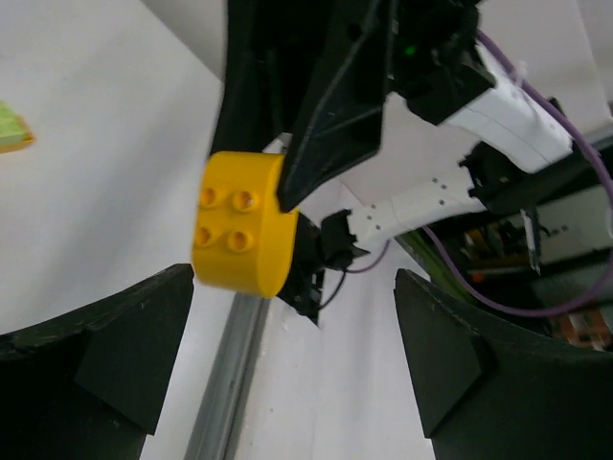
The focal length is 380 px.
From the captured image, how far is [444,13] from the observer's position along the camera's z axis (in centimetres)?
24.9

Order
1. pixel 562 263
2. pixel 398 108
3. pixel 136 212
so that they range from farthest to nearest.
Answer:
pixel 562 263
pixel 398 108
pixel 136 212

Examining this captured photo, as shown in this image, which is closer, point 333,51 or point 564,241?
point 333,51

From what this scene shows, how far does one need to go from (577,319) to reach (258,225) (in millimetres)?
4961

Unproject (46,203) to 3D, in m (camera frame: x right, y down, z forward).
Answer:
(-0.288, -0.033, 0.413)

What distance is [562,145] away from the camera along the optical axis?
397 millimetres

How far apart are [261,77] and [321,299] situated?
553 mm

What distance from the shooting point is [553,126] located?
38.3cm

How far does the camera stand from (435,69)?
26.6 centimetres

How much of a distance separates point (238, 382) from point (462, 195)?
399 millimetres

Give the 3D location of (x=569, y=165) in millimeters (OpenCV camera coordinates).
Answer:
(291, -75, 412)

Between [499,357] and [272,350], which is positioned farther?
[272,350]

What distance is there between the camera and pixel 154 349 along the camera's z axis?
11.5cm

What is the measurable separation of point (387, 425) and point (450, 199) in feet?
1.605

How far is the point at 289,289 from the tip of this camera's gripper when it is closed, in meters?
0.499

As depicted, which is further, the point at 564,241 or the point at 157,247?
the point at 564,241

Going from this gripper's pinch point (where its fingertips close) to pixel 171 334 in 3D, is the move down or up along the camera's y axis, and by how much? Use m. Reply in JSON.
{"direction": "down", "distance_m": 0.018}

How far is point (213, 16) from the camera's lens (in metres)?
0.686

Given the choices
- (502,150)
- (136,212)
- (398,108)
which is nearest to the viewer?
(502,150)

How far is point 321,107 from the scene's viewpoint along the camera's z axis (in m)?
0.161

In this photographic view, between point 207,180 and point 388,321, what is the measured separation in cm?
81.5

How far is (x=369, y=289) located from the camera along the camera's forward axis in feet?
2.894

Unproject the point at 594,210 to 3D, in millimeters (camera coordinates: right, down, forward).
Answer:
(2708, -218, 3500)

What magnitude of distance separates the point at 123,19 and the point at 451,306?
698mm

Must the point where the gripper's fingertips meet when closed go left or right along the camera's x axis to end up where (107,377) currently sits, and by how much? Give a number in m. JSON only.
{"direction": "left", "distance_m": 0.041}

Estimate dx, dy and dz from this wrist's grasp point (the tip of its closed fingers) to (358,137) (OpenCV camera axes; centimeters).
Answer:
(3.4, -6.9, 5.4)

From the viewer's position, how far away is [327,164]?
18.6cm
